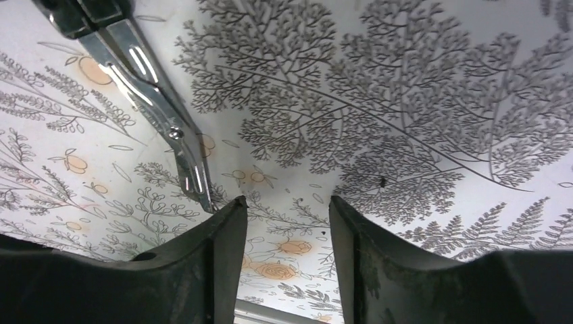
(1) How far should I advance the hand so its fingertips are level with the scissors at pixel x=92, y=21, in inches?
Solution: 0.4in
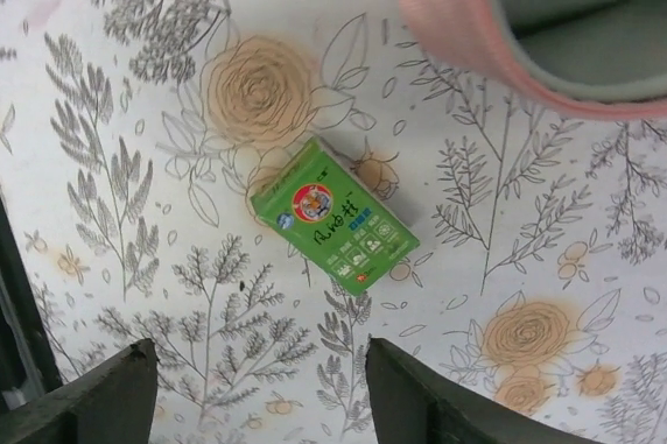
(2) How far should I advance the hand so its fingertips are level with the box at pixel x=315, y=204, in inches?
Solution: 2.5in
